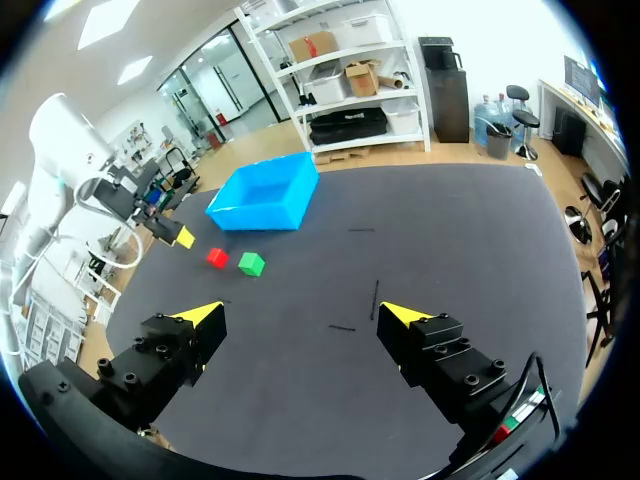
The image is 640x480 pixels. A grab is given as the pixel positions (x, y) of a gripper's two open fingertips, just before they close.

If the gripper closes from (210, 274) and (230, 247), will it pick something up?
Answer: Yes

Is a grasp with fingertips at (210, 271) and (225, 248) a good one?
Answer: Yes

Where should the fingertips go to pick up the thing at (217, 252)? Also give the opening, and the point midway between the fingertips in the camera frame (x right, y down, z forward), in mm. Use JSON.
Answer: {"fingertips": [[211, 270], [228, 250]], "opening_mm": 56, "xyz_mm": [-188, 58, 421]}

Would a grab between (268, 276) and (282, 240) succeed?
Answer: No

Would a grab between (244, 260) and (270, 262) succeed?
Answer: Yes

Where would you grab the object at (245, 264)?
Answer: [[247, 285], [261, 249]]

